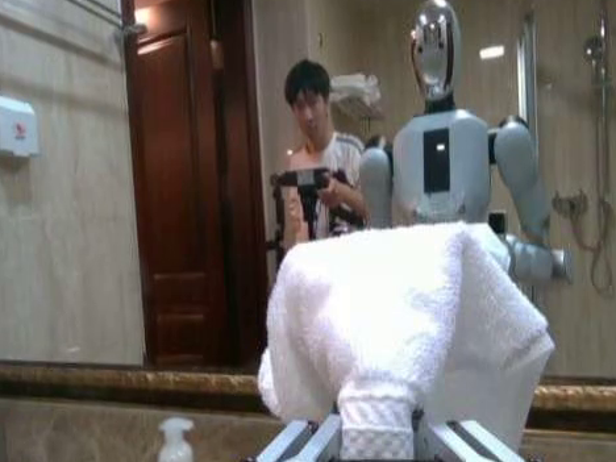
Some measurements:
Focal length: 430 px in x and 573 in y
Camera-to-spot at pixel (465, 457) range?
About 0.13 metres from the camera.
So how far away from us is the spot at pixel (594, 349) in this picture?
Approximately 2.34 metres.
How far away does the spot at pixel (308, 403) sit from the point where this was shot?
Close to 0.21 metres.
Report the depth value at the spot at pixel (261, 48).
That's 2.24 metres.
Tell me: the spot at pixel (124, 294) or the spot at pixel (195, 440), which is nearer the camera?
Closer: the spot at pixel (195, 440)
